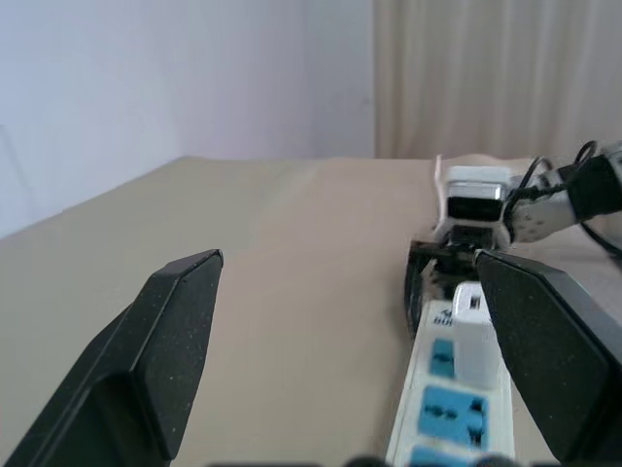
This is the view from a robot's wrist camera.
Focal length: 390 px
Operator: For this image, determine the depth of the spot at (598, 156). Report lengths in millimeters. Format: JSON
Robot: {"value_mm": 346}
Operator: Which lies at a shorter distance from the camera: the spot at (549, 325) or the spot at (465, 441)? Format: JSON
Robot: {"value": "spot at (549, 325)"}
Operator: How far from the camera would you say the spot at (493, 184) is, in millimeters? Format: JSON
Robot: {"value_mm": 295}
Operator: What's the distance to the spot at (521, 179) from the camera position, in millimeters? Format: JSON
Robot: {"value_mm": 360}
